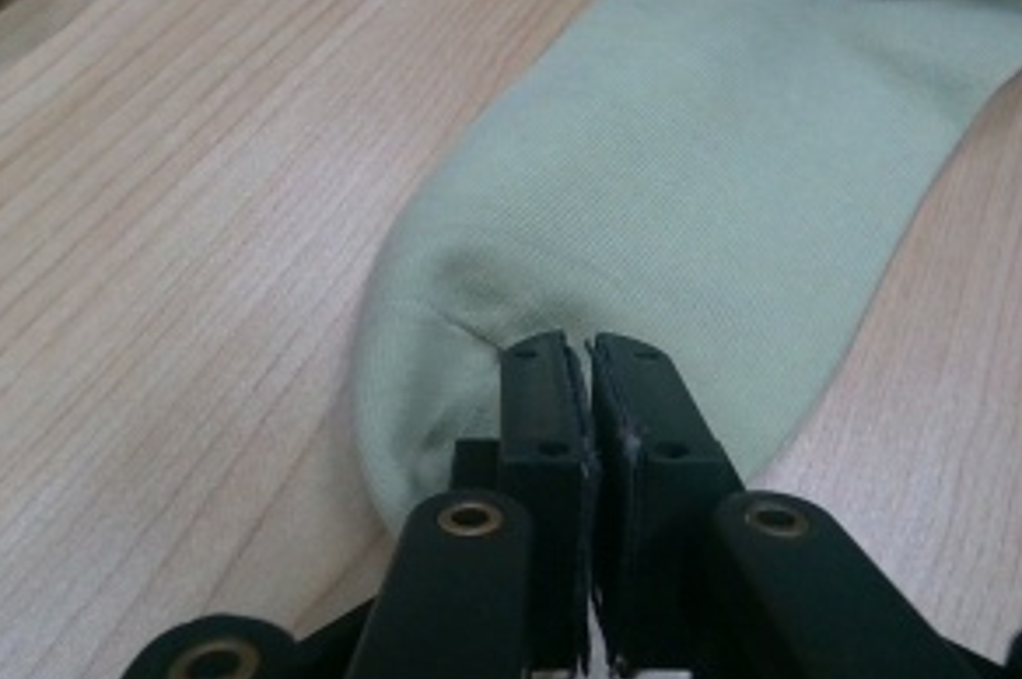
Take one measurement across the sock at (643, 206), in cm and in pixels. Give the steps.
True size ≈ 7.7 cm
Endpoints: (495, 104), (847, 346)
Apparent size = √((847 - 495)² + (346 - 104)²) = 427 px
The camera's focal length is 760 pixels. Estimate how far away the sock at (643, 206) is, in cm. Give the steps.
Distance from the camera = focal length × true size / apparent size = 760 × 7.7 / 427 = 13.7 cm
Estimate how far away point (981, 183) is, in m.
0.150
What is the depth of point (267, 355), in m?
0.116
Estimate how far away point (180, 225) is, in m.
0.125
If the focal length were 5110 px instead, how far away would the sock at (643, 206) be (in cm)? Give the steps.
Distance from the camera = focal length × true size / apparent size = 5110 × 7.7 / 427 = 92.1 cm
